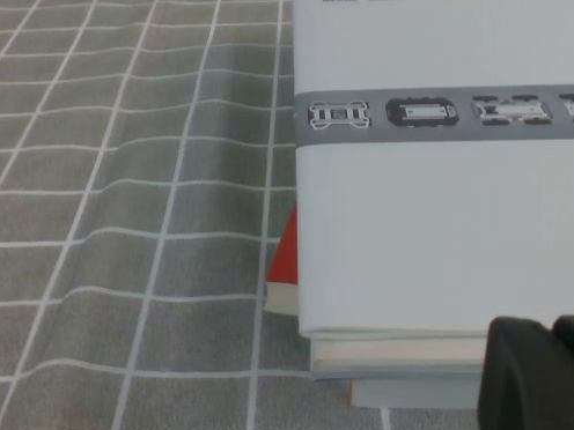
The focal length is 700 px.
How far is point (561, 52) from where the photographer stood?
34.7 centimetres

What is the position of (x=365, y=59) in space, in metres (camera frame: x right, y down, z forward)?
(0.038, -0.077, 0.349)

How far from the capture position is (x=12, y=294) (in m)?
0.32

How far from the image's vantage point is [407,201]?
0.872ft

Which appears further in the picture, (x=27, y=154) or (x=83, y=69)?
(x=83, y=69)

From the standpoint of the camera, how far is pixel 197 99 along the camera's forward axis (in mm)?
433

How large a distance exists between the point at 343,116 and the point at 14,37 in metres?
0.33

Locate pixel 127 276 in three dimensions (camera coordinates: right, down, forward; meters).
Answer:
(-0.073, 0.028, 0.319)

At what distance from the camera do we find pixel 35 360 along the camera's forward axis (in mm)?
289

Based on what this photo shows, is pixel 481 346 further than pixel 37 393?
No

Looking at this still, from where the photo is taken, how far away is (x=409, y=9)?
390 mm

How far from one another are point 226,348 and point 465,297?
0.10 metres

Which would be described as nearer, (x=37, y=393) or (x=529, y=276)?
(x=529, y=276)

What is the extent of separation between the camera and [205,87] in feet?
1.46

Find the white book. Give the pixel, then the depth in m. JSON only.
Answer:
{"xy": [463, 201], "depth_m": 0.265}

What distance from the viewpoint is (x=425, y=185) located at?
273 mm

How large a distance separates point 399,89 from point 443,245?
10.5cm

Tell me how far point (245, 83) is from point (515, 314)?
0.27 meters
